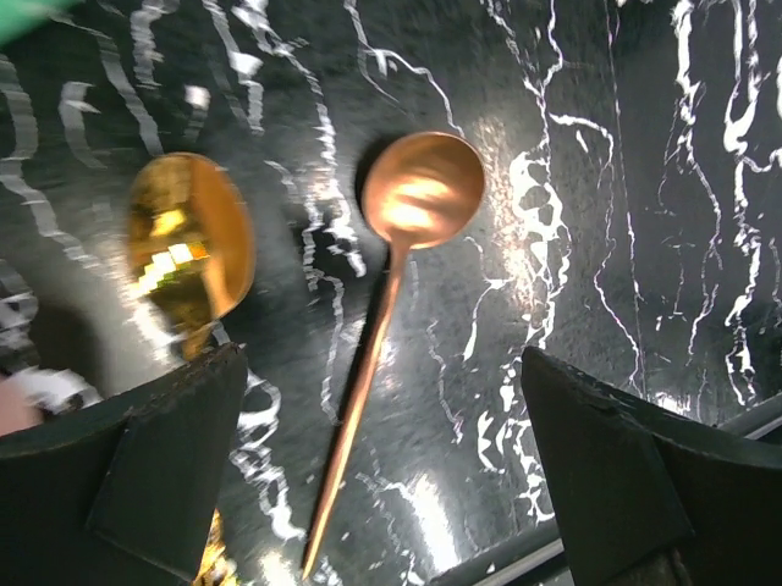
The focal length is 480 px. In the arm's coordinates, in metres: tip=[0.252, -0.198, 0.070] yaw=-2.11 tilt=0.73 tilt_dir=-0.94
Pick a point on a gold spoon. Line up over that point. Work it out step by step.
Gold spoon: pixel (191, 249)
Where the gripper would land: (341, 314)
Offset right in the picture ~ -0.057 m
Offset up in the picture ~ 0.032 m
Picture right, in the arm's axes = (cos(yaw), sin(yaw)) = (cos(-2.11), sin(-2.11)) = (-0.513, -0.858)
Picture up, in the arm's axes = (-sin(yaw), cos(yaw)) = (0.858, -0.513)
Move = offset right * picture right + offset up * picture up = -0.057 * (-0.513, -0.858) + 0.032 * (0.858, -0.513) = (0.057, 0.032) m
Target = tip + move = (0.252, -0.198) + (0.057, 0.032) = (0.309, -0.166) m
Distance to move = sqrt(0.057**2 + 0.032**2) = 0.065 m
Lined up before moving (within 0.02 m)? 0.065 >= 0.02, so no
